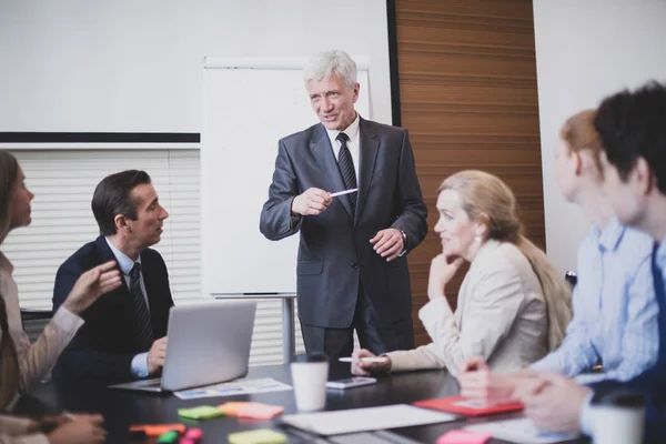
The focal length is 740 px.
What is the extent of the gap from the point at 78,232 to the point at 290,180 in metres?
1.68

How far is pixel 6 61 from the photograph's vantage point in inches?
153

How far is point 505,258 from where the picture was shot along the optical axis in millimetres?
1955

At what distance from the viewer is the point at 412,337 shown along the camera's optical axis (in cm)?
291

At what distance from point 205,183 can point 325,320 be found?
49.0 inches

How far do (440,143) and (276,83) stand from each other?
1.19 meters

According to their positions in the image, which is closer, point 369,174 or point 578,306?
point 578,306

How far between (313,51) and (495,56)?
1190 mm

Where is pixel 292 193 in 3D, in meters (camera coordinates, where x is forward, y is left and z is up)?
(2.97, 0.16, 0.11)

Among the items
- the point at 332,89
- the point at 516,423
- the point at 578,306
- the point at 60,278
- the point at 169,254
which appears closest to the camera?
the point at 516,423

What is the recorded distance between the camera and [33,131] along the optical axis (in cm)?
392

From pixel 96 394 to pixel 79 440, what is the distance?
1.91ft

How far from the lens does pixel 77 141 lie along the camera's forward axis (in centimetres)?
399

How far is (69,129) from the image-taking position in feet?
13.1

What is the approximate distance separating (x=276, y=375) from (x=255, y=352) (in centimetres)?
221

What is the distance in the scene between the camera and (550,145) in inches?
188

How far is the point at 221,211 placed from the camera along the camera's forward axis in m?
3.73

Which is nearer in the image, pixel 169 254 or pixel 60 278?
pixel 60 278

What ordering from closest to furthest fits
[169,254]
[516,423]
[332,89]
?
[516,423] → [332,89] → [169,254]

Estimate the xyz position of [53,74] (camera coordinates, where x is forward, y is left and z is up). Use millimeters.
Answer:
(3957, 1495, 788)

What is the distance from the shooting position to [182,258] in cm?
425

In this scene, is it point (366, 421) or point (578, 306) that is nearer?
point (366, 421)

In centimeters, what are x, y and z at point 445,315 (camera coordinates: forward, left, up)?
(200, -30, -25)
